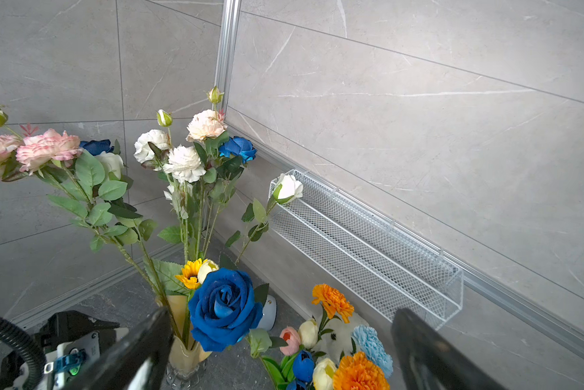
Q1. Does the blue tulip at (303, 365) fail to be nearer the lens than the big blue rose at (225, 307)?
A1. Yes.

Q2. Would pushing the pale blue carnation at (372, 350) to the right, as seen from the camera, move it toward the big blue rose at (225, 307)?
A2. No.

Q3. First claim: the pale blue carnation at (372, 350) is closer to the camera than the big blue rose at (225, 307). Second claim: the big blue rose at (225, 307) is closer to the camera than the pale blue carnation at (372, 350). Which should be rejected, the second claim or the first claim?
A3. The first claim.

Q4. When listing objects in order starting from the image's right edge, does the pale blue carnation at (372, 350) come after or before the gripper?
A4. Before.

